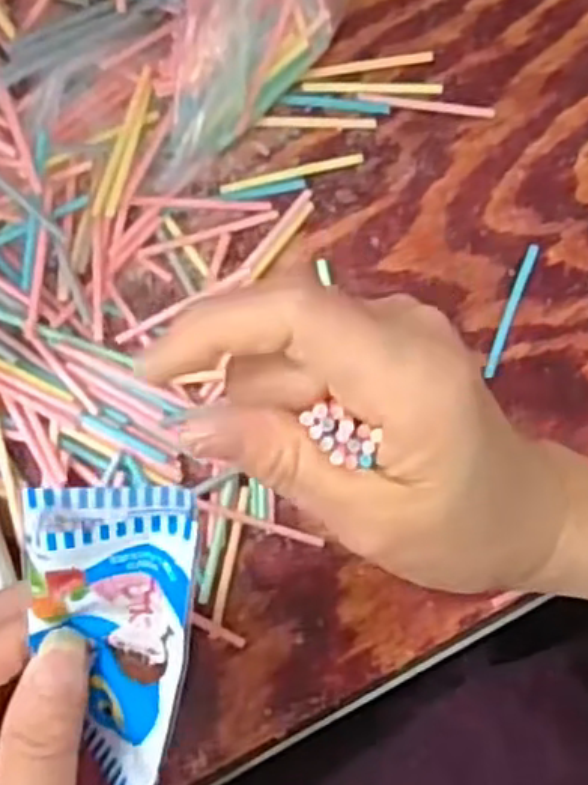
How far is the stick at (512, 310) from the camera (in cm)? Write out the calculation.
Endpoints: (536, 242), (485, 379)
Real size ≈ 6.3 cm
Size in the image = √((536 - 485)² + (379 - 242)²) = 146 px
Focal length ≈ 950 px
Depth = focal length × real size / size in the image = 950 × 6.3 / 146 = 41.0 cm
